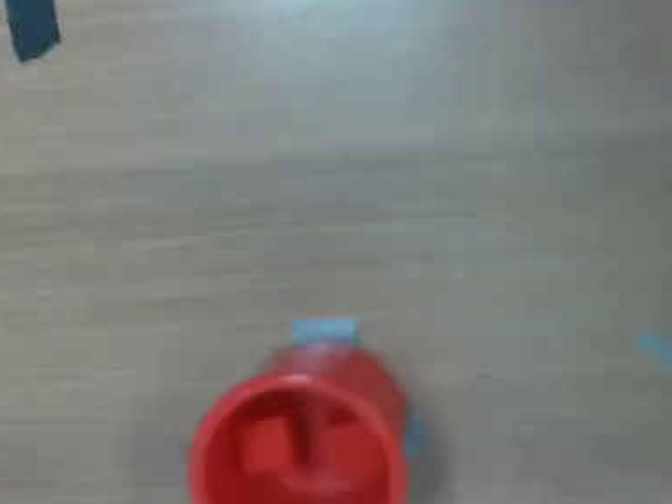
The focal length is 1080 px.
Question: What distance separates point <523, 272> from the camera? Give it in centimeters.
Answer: 50.6 cm

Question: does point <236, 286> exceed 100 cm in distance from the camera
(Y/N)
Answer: N

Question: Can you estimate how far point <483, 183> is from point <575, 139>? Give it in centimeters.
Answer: 4.7 cm

